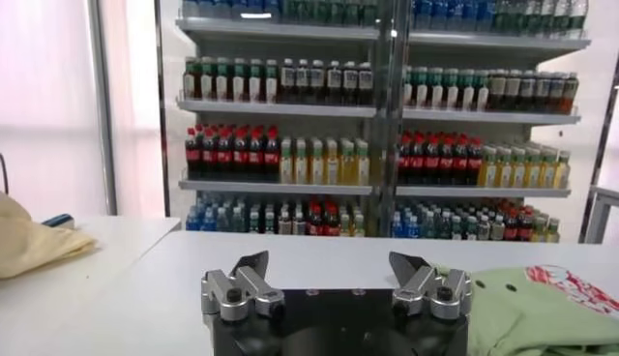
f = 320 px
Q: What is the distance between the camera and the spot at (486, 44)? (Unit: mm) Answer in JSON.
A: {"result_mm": 1401}
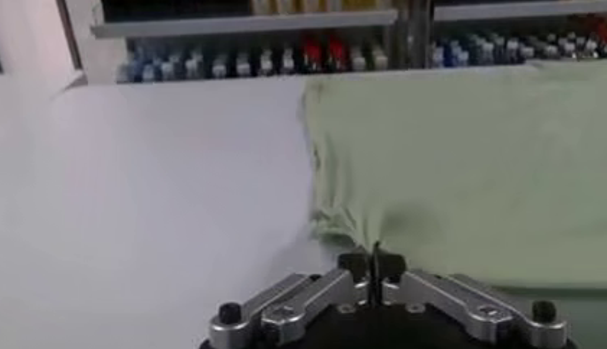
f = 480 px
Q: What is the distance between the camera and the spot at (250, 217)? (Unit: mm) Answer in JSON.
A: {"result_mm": 388}
